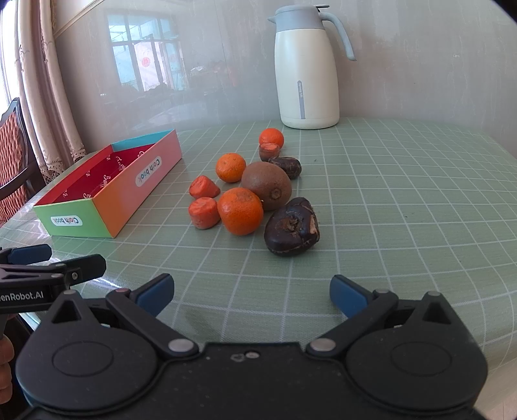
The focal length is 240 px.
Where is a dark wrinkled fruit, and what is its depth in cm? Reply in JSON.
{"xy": [291, 231], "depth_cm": 18.3}
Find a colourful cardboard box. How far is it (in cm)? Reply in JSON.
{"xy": [92, 203], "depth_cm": 21.7}
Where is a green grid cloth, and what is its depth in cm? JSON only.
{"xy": [415, 204], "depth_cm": 21.4}
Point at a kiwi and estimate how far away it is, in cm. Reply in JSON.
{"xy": [262, 178], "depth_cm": 22.3}
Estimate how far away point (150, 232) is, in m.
0.249
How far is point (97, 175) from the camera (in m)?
0.391
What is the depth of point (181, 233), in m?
0.238
